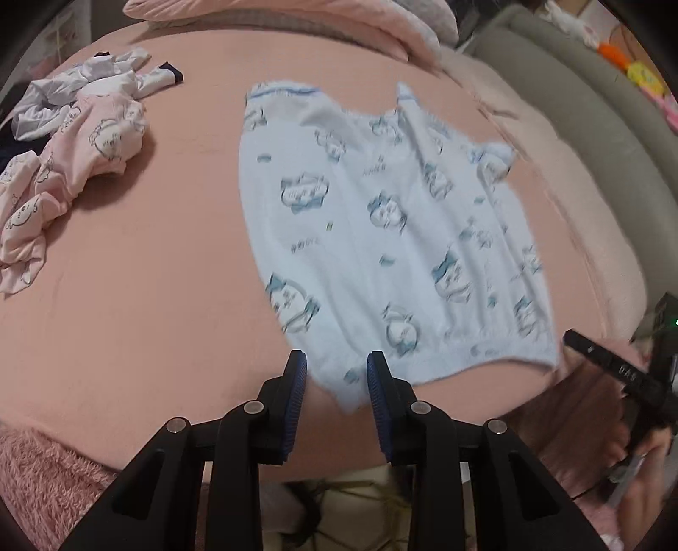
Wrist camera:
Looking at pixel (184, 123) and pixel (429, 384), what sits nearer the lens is pixel (429, 384).
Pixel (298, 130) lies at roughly 8.4 inches from the camera.
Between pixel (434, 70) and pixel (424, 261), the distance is 30.2 inches.
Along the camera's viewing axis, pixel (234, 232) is 7.3 inches out.
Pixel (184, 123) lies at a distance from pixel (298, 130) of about 5.6 inches.
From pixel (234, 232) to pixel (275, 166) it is 2.5 inches.
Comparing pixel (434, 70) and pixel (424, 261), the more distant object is pixel (434, 70).
